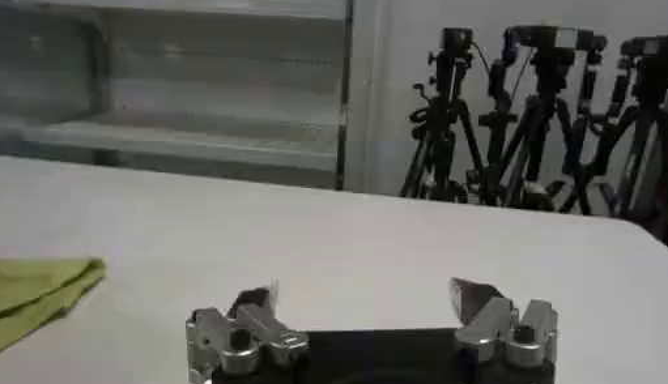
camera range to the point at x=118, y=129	129.1 cm
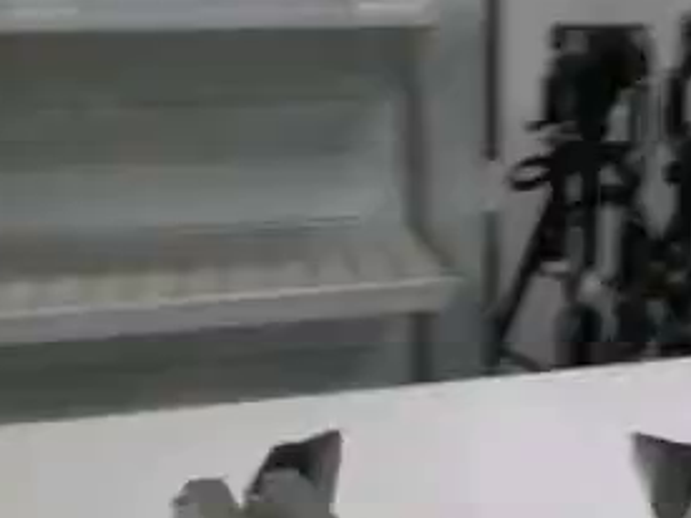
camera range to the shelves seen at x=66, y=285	114.6 cm
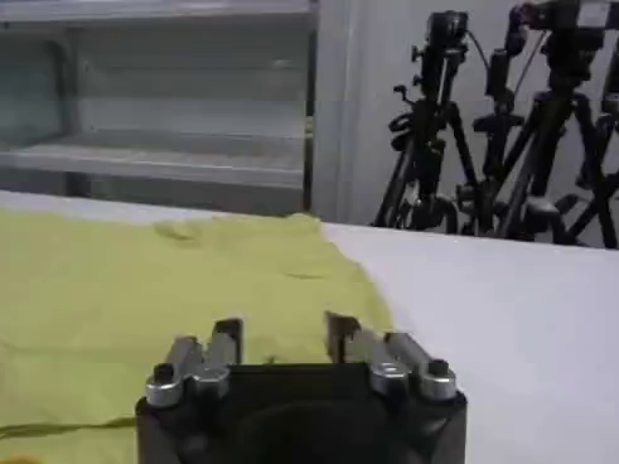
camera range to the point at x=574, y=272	39.5 cm
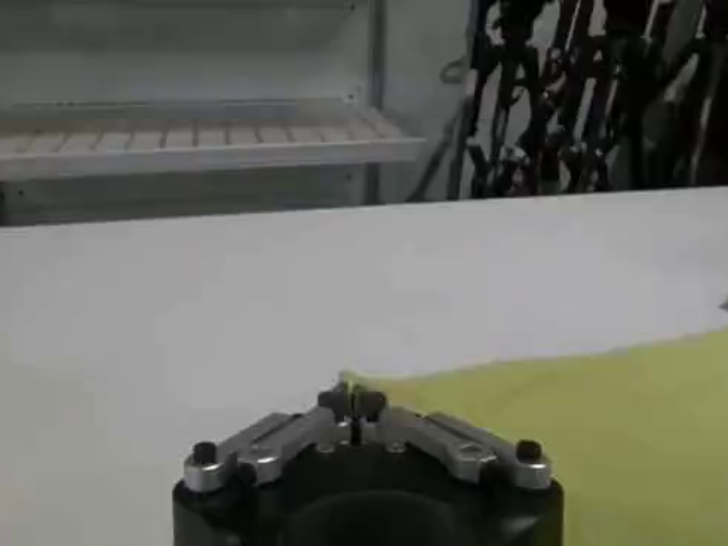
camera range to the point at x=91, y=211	112.0 cm
